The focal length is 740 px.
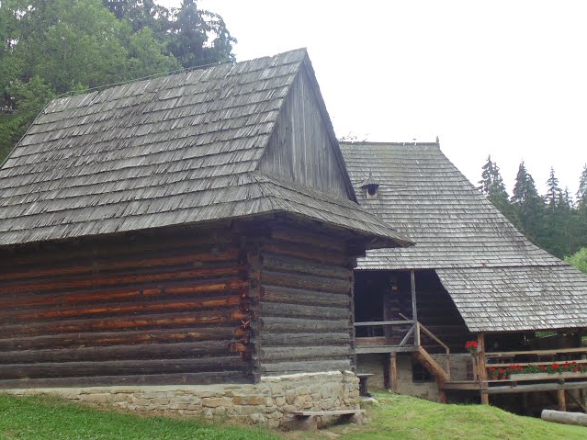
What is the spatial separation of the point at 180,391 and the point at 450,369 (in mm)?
11597

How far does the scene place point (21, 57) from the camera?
35297mm

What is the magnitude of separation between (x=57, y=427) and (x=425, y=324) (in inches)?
568

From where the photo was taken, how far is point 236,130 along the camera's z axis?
544 inches

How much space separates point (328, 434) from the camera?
1237cm

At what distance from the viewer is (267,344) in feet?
41.5

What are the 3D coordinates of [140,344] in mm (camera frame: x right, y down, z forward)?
(-2750, 2222, 13184)

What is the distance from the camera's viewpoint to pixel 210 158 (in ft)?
44.0

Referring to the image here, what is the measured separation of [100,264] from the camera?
13706 millimetres

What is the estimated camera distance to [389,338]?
22.6 metres

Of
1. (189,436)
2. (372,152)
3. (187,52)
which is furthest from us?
(187,52)

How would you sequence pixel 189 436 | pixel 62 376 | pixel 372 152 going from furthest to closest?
1. pixel 372 152
2. pixel 62 376
3. pixel 189 436

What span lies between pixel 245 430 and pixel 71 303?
4.52 metres

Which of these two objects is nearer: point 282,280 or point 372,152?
point 282,280

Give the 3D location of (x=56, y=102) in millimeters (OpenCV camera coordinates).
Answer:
(-5863, -2903, 18443)

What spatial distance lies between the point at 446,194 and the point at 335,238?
1247 centimetres

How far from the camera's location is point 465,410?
14.9m

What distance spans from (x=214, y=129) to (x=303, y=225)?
8.57ft

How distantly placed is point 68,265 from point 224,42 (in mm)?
33223

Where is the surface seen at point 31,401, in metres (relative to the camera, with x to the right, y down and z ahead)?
(-4.75, 3.30, 13.25)

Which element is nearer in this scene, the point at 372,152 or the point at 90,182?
the point at 90,182

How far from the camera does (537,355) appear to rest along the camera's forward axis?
22864 millimetres

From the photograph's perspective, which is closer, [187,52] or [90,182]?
[90,182]
